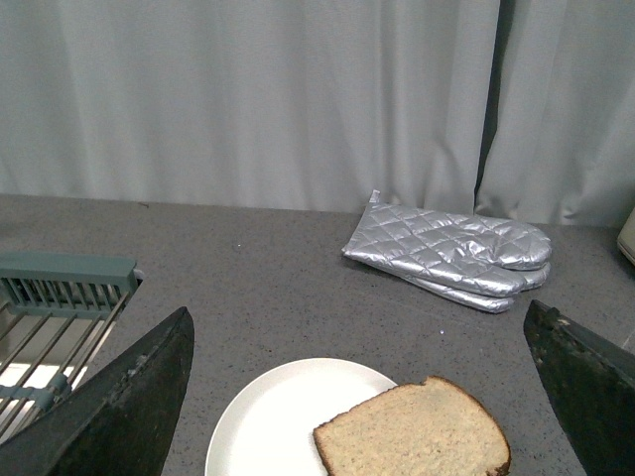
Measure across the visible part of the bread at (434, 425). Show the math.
Physical size ≈ 14.4 cm
Opposite edges: (320, 425), (498, 425)
Size in the image = 498 - 320 = 178 px
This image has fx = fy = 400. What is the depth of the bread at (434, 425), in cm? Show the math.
Depth = focal length * physical size / size in the image = 400 * 14.4 / 178 = 32.4 cm
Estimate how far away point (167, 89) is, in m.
0.565
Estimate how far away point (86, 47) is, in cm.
53.9
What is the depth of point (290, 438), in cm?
33.9
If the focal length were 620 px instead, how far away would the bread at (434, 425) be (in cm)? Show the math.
Depth = focal length * physical size / size in the image = 620 * 14.4 / 178 = 50.2 cm
